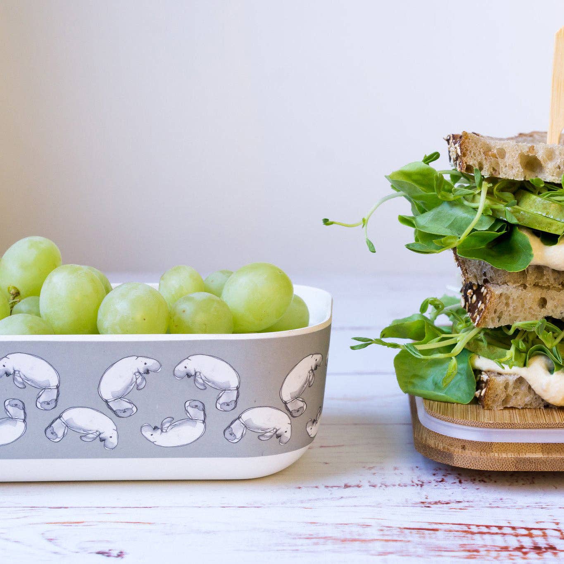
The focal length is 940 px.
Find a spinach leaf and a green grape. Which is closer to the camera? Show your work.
Spinach leaf: pixel (435, 377), depth ~ 34.5 cm
Green grape: pixel (257, 296), depth ~ 31.3 cm
Depths: 31.3 < 34.5
Closer: green grape
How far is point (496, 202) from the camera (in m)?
0.33
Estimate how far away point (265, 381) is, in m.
0.30
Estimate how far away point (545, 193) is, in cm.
32.2
